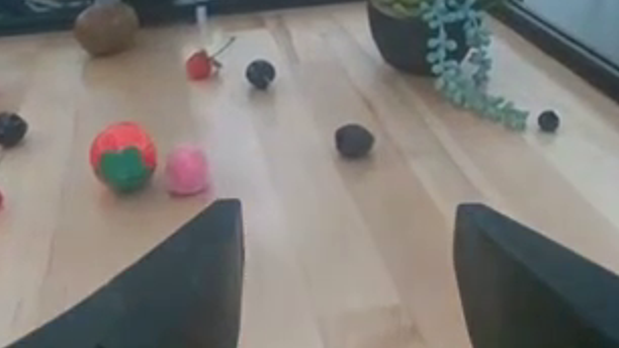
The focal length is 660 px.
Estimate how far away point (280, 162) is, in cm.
45.0
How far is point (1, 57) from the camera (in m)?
0.639
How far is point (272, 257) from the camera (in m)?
0.363
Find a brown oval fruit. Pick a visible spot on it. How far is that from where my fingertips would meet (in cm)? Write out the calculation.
Where the fingertips would meet: pixel (344, 250), depth: about 10.9 cm
Brown oval fruit: pixel (106, 31), depth: about 62.6 cm
Ahead = object depth - fingertip depth = 62.6 - 10.9 = 51.7 cm
Right of the fingertips: about -17.6 cm
Down from the fingertips: about -12.0 cm
Straight-line distance = sqrt(ahead^2 + right^2 + down^2) = sqrt(51.7^2 + (-17.6)^2 + (-12.0)^2) = 55.9 cm
